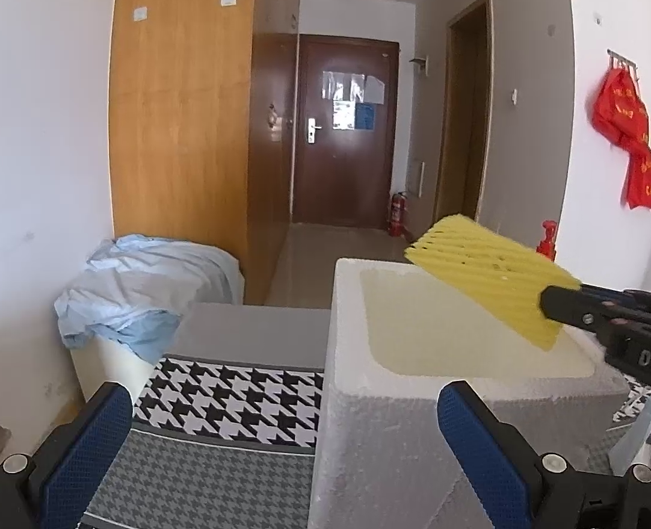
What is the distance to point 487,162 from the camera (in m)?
1.969

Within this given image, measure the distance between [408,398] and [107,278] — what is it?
1237 mm

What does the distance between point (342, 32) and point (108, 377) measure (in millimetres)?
3663

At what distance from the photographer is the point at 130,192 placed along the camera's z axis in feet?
4.360

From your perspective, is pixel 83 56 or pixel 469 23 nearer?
pixel 83 56

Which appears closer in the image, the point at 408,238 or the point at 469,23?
the point at 469,23

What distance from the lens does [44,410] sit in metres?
0.894

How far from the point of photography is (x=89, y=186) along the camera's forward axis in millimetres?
1150

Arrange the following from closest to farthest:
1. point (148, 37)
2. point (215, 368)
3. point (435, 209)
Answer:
1. point (215, 368)
2. point (148, 37)
3. point (435, 209)

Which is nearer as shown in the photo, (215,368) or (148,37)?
(215,368)

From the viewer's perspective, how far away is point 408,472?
16.4cm

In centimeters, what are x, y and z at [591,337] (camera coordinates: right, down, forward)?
(18.7, 4.8, 20.6)

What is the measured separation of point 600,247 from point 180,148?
1.814 metres

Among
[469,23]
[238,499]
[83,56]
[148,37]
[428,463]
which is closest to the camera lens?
[428,463]

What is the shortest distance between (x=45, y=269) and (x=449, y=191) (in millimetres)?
2653

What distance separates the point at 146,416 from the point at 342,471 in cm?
24.1

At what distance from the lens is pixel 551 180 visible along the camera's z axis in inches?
53.01

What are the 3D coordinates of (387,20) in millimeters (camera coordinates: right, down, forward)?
(718, -2534, 3223)

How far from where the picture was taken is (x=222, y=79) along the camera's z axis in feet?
3.919

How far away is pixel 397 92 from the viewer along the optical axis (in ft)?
11.465

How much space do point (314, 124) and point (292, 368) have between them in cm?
353.1

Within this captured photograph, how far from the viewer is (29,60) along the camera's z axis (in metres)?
0.686

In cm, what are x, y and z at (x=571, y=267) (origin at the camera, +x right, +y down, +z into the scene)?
(107.9, 0.4, 135.7)
